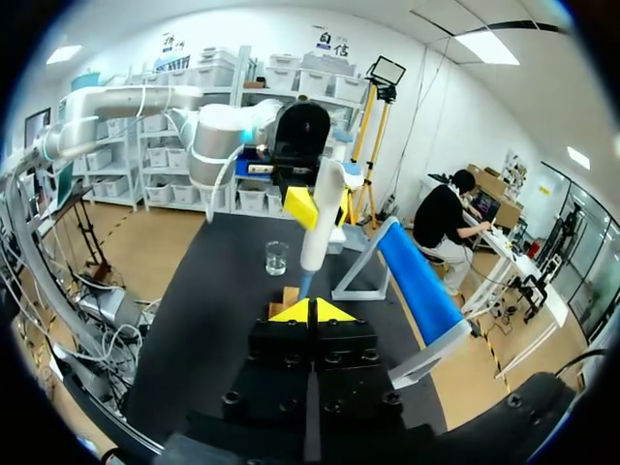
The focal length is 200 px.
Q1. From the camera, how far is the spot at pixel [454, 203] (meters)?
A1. roughly 1.352 meters

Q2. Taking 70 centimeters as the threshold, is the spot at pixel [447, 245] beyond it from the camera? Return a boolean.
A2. true

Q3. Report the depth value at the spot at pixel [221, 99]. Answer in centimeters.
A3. roughly 178.6 centimeters

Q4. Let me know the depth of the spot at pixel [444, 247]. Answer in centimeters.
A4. roughly 146.8 centimeters

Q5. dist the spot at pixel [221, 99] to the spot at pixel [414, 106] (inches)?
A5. roughly 91.1 inches

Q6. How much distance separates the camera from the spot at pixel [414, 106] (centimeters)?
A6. roughly 203.5 centimeters

